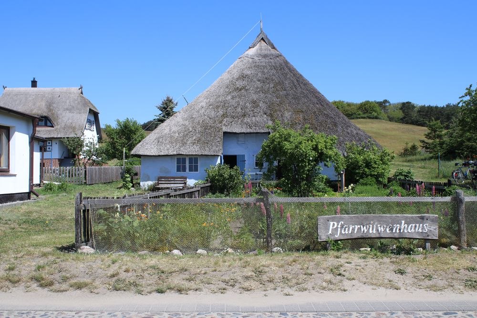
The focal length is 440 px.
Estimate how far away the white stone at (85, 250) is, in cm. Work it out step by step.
Opposite edges: (77, 249), (95, 251)
Real size: about 35.3 cm
Apparent size = sqrt((95 - 77)^2 + (251 - 249)^2) = 18 px
Distance = focal length * real size / apparent size = 440 * 35.3 / 18 = 862.9 cm
